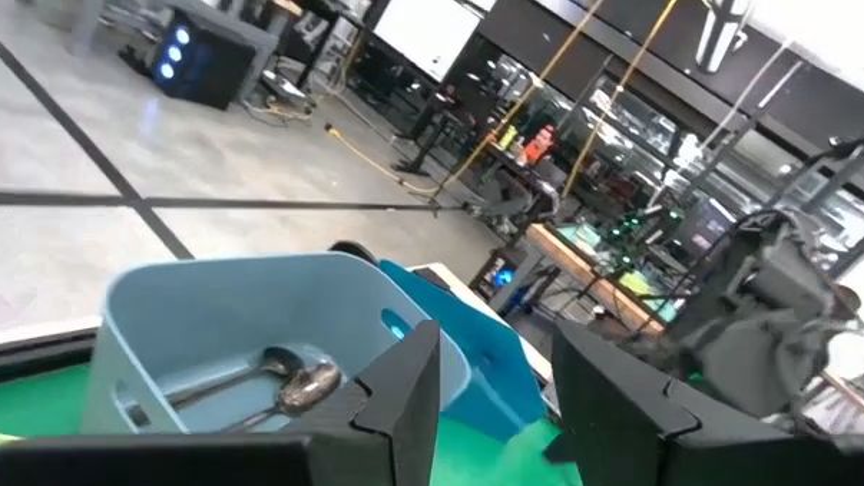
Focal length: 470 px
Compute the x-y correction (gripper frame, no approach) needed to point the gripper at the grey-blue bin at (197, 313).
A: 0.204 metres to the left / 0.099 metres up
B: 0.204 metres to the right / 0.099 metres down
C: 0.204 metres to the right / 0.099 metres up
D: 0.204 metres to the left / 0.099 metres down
D
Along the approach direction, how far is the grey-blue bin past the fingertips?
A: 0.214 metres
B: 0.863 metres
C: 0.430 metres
A
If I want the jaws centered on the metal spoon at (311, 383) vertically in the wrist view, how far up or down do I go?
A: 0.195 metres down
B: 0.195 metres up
A
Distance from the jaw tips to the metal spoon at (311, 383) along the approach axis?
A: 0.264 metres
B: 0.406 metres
A
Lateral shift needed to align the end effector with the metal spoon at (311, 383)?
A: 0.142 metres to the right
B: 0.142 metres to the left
B
